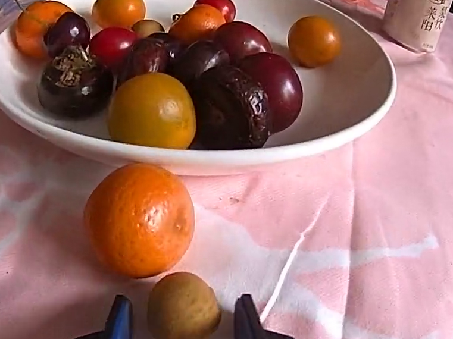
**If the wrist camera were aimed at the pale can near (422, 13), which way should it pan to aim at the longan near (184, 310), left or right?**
left

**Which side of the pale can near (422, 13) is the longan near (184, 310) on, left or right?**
left

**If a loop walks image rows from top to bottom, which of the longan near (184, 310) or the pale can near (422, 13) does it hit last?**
the longan

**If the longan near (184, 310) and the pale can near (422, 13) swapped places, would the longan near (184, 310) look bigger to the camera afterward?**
no

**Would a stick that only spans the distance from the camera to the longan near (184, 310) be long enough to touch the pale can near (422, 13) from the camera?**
no

